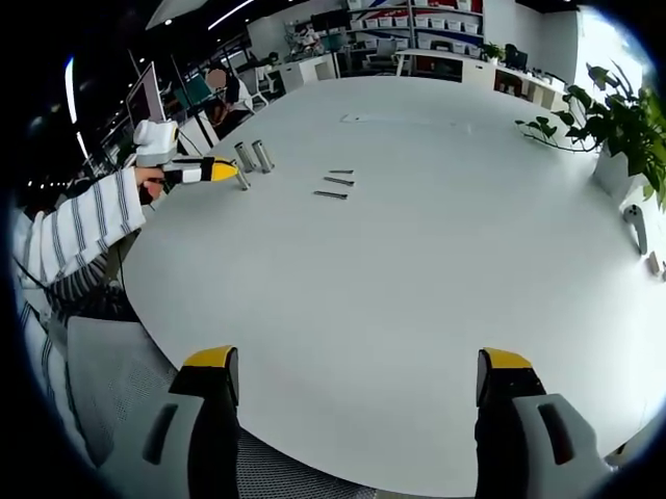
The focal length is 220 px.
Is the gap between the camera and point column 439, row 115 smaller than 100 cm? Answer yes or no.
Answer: yes
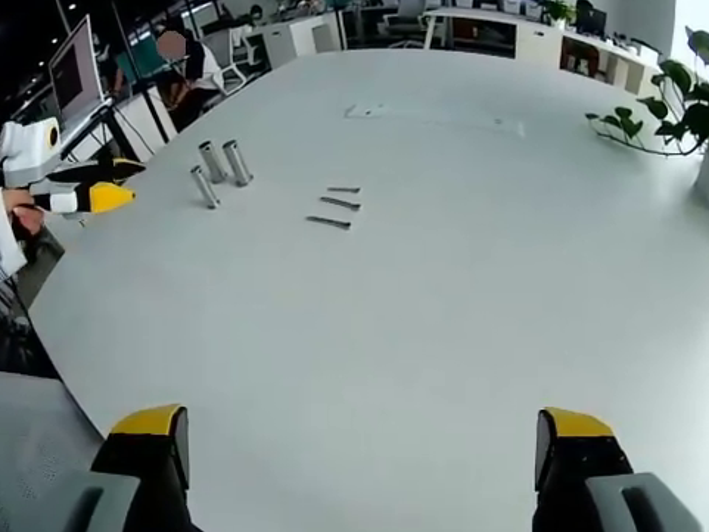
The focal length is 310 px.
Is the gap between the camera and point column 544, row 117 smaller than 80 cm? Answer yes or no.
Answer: yes
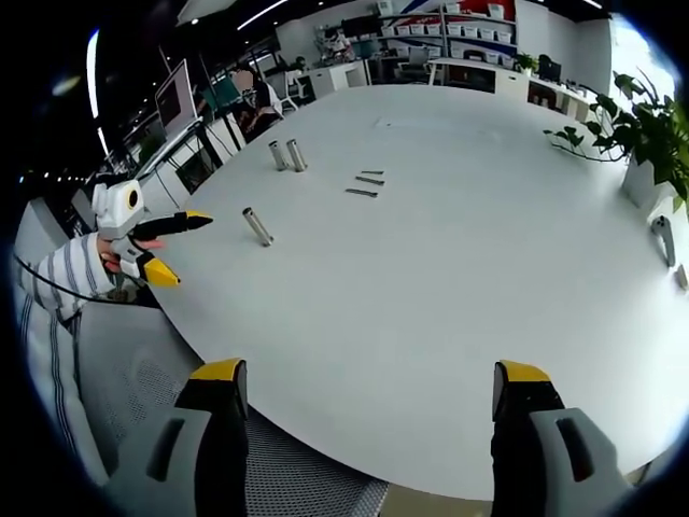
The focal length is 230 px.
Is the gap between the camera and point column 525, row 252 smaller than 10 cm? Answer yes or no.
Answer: no
